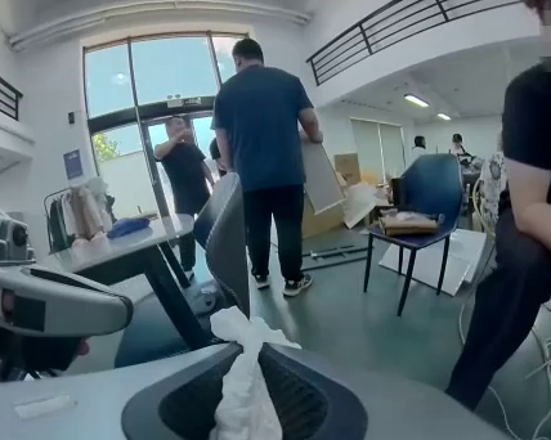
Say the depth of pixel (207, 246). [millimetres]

370 mm

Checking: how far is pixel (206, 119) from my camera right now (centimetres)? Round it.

341 cm

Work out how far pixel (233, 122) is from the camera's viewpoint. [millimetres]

1091 mm

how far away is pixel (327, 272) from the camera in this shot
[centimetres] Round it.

149 cm

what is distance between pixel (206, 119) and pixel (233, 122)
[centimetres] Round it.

288 cm

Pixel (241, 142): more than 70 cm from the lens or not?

Yes

